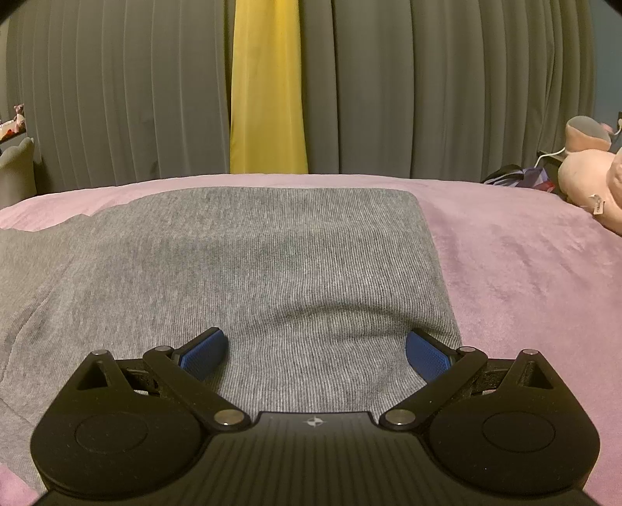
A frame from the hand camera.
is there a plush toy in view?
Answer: Yes, part of one is visible at the right edge.
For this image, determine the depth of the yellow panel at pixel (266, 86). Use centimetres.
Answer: 92.5 cm
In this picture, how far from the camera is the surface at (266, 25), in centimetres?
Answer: 79.5 cm
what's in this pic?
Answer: A grey ribbed cloth lies on a pink plush surface in front of curtains, with a black two-jaw gripper in the foreground.
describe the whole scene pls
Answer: A black gripper with blue pads on its open jaws faces a grey ribbed cloth spread on a soft pink cover. Behind it hang grey curtains with a yellow strip between them. A pinkish plush toy and some dark items with a white cord sit at the right, and a grey object is partly visible at the left edge.
